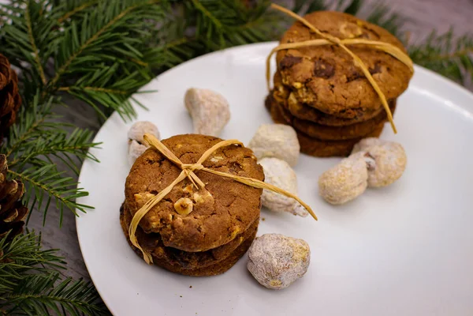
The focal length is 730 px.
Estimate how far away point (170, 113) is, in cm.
43.1
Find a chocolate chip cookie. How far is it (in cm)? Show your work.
Pixel: (206, 202)
Opposite edges: (124, 193), (260, 196)
Apparent size = sqrt((260 - 124)**2 + (196 - 193)**2) = 136 px
Physical size ~ 6.5 cm
Distance from the camera = focal length * physical size / apparent size = 730 * 6.5 / 136 = 34.9 cm
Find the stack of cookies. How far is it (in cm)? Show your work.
Pixel: (335, 84)
Opposite edges: (302, 150), (366, 22)
Apparent size = sqrt((366 - 302)**2 + (150 - 22)**2) = 143 px
Physical size ~ 8.0 cm
Distance from the camera = focal length * physical size / apparent size = 730 * 8.0 / 143 = 40.8 cm
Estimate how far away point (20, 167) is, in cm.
37.1
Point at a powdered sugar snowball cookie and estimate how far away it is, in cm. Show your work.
Pixel: (278, 260)
Opposite edges: (247, 265), (310, 256)
Apparent size = sqrt((310 - 247)**2 + (265 - 256)**2) = 64 px
Physical size ~ 3.1 cm
Distance from the camera = focal length * physical size / apparent size = 730 * 3.1 / 64 = 35.4 cm
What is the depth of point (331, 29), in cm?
42.3
